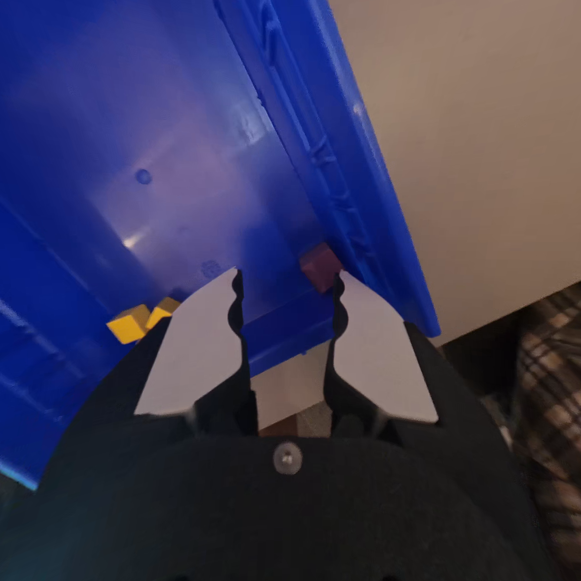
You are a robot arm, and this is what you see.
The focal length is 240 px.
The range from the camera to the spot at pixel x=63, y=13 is 5.2in.
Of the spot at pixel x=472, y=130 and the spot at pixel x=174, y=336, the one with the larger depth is the spot at pixel x=472, y=130.
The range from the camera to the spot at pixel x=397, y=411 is 2.4in.
